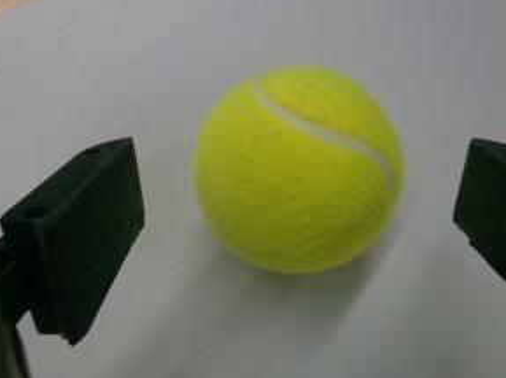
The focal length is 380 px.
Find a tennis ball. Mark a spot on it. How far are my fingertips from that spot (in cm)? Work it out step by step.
Where the fingertips would meet: at (291, 174), depth ≈ 10.8 cm
Tennis ball: at (298, 170), depth ≈ 9.4 cm
Ahead = object depth − fingertip depth = 9.4 − 10.8 = -1.4 cm
Right of the fingertips ≈ 0.1 cm
Down from the fingertips ≈ 0.0 cm
Total distance = √(ahead² + right² + down²) = √((-1.4)² + 0.1² + 0.0²) = 1.4 cm
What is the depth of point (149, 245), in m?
0.145
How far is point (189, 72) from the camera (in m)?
0.189
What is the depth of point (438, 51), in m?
0.207
